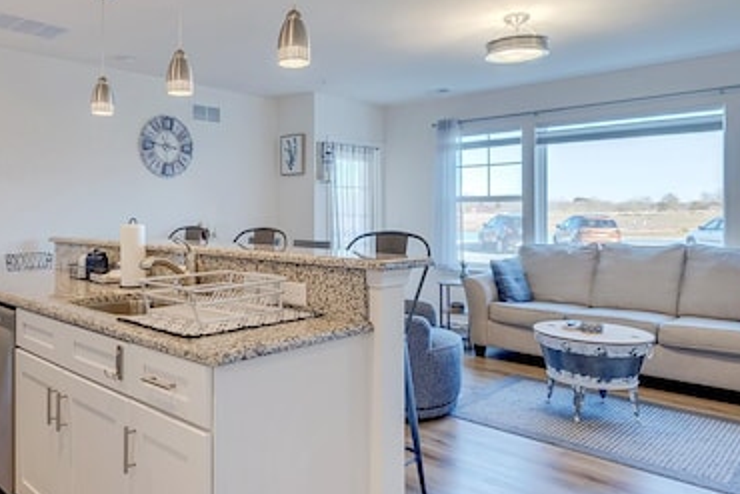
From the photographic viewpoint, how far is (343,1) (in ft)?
11.4

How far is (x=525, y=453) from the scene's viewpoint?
129 inches

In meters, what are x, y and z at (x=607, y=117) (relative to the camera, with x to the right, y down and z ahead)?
(2.11, -1.20, 5.71)

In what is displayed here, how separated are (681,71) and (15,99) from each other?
216 inches

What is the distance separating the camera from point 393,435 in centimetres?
193

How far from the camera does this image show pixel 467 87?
6166 millimetres

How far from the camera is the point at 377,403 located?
192 cm

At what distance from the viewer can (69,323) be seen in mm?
1912

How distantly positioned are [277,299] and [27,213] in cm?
326

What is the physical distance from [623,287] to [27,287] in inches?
179

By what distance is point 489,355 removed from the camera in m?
5.40

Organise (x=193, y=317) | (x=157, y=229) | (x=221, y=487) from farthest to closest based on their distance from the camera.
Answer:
(x=157, y=229), (x=193, y=317), (x=221, y=487)

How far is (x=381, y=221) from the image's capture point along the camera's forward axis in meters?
7.16

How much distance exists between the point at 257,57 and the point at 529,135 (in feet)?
9.58

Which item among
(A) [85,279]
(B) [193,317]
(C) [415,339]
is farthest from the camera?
(C) [415,339]

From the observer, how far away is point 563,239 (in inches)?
239

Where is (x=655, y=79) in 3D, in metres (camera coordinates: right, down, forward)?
(2.42, -1.47, 5.48)

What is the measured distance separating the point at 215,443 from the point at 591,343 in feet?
9.18

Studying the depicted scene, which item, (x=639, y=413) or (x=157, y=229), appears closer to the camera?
(x=639, y=413)

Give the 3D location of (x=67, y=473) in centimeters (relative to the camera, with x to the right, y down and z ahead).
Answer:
(-108, 81, 197)

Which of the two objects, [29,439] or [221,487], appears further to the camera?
[29,439]

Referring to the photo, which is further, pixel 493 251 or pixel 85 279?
pixel 493 251

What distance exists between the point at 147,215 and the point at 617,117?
439 cm
